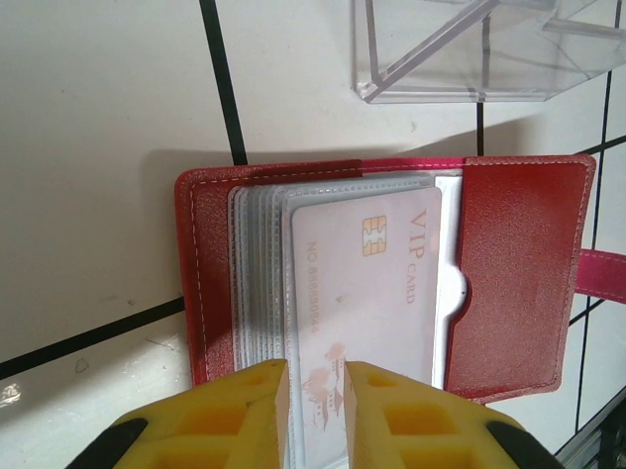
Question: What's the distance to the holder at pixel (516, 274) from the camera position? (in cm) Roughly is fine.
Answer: Roughly 16 cm from the viewpoint.

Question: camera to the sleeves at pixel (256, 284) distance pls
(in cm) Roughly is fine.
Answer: 10 cm, roughly.

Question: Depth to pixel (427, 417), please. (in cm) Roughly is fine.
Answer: Around 7 cm.

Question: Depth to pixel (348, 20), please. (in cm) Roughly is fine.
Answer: It's about 11 cm away.

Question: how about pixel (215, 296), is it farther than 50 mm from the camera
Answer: Yep

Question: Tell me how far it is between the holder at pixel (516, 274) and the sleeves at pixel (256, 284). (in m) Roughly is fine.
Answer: About 0.11 m apart.

